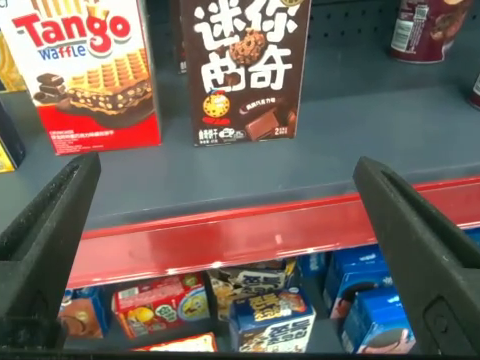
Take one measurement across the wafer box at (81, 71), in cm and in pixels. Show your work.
Real size ~ 10.2 cm
Edge pixels: (23, 77), (152, 65)
Apparent size = sqrt((152 - 23)**2 + (77 - 65)**2) = 130 px
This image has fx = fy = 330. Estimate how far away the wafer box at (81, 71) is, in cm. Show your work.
Depth = focal length * real size / apparent size = 330 * 10.2 / 130 = 25.9 cm
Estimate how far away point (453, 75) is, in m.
0.376
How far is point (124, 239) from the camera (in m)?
0.230
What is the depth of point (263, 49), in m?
0.242
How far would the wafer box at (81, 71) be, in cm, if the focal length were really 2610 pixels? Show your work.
Depth = focal length * real size / apparent size = 2610 * 10.2 / 130 = 204.8 cm
